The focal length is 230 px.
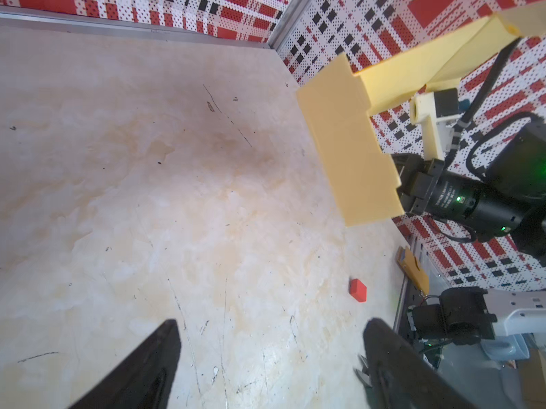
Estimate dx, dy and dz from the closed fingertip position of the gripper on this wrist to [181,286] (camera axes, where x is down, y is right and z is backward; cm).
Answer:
(4.2, -10.9, -18.0)

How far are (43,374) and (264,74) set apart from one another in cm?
63.4

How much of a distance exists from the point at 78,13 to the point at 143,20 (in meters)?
0.108

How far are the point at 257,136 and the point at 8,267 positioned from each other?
0.389 meters

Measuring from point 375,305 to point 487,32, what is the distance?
44.8 cm

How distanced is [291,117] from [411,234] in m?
0.529

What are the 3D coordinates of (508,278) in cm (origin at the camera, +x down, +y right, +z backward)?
(19.9, 67.9, -66.8)

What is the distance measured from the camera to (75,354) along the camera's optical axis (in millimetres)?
202

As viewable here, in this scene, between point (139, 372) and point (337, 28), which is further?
point (337, 28)

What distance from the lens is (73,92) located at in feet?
0.957

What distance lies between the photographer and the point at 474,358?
642 millimetres

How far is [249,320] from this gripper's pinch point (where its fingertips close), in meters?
0.235

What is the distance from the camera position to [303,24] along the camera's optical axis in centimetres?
69.3

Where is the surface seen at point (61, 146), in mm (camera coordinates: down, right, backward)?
(-62, -240, -260)

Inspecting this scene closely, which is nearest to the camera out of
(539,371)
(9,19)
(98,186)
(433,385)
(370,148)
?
(433,385)

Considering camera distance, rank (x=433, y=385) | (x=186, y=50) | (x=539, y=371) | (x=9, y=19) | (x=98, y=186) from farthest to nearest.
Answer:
(x=539, y=371)
(x=186, y=50)
(x=9, y=19)
(x=98, y=186)
(x=433, y=385)

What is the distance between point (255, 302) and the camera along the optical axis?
325 millimetres

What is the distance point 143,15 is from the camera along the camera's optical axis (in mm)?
438

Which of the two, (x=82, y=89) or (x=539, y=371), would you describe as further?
(x=539, y=371)

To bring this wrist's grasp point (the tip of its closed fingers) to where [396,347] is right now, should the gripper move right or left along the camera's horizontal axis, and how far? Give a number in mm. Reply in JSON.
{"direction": "right", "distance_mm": 42}

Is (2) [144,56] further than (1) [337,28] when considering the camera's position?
No

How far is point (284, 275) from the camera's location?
14.69 inches

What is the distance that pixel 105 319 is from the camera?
223mm

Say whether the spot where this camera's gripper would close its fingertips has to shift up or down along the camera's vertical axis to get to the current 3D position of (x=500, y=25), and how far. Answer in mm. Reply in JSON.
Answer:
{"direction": "up", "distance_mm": 172}

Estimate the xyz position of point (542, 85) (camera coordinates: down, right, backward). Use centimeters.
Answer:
(-24.5, 59.3, -50.5)

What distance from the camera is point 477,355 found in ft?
2.159

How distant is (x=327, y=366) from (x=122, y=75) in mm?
517
